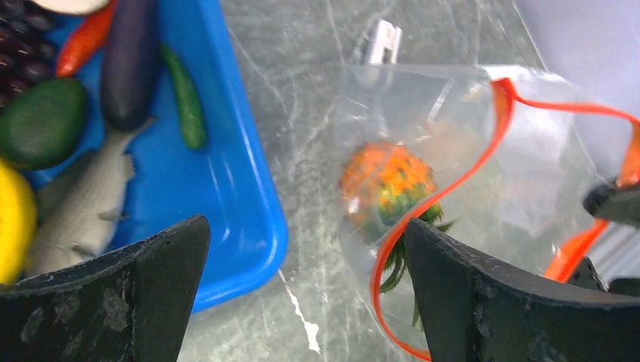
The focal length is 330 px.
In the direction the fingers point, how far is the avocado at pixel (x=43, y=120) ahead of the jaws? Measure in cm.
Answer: 13.8 cm.
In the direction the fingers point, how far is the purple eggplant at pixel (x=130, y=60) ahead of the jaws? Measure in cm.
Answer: 21.2 cm.
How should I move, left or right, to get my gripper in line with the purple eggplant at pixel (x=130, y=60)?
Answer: Left.
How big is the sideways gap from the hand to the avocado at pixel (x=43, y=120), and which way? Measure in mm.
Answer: 237 mm left.
